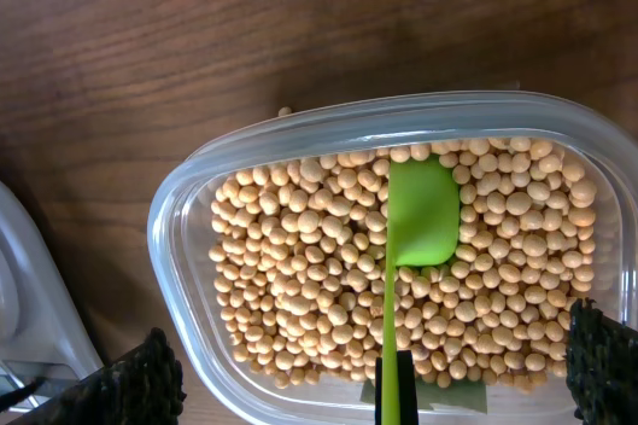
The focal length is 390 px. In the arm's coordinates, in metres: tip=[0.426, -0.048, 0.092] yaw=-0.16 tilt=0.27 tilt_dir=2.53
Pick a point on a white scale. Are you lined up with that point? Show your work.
White scale: at (33, 343)
Spot straight below the gripper: (392, 270)
Error right in the image ≈ -0.252 m
Error up in the image ≈ -0.104 m
Image right, in the arm's axes = (cos(yaw), sin(yaw)) = (cos(-0.16), sin(-0.16)) = (0.987, -0.159)
Image up, in the arm's axes = (-sin(yaw), cos(yaw)) = (0.159, 0.987)
Move = error right × image right + error up × image up = -0.252 × (0.987, -0.159) + (-0.104) × (0.159, 0.987) = (-0.265, -0.063) m
Target = tip + move = (0.426, -0.048) + (-0.265, -0.063) = (0.161, -0.111) m
Distance to move = √((-0.265)² + (-0.063)²) = 0.272 m
Lined up (within 0.02 m)? 0.272 ≥ 0.02, so no
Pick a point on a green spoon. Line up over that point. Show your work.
Green spoon: at (425, 217)
Spot straight below the gripper: (392, 270)
Error right in the image ≈ 0.011 m
Error up in the image ≈ 0.021 m
Image right, in the arm's axes = (cos(yaw), sin(yaw)) = (cos(-0.16), sin(-0.16)) = (0.987, -0.159)
Image up, in the arm's axes = (-sin(yaw), cos(yaw)) = (0.159, 0.987)
Move = error right × image right + error up × image up = 0.011 × (0.987, -0.159) + 0.021 × (0.159, 0.987) = (0.014, 0.019) m
Target = tip + move = (0.426, -0.048) + (0.014, 0.019) = (0.440, -0.029) m
Distance to move = √(0.014² + 0.019²) = 0.024 m
Lined up before the move (within 0.02 m)? 0.024 ≥ 0.02, so no
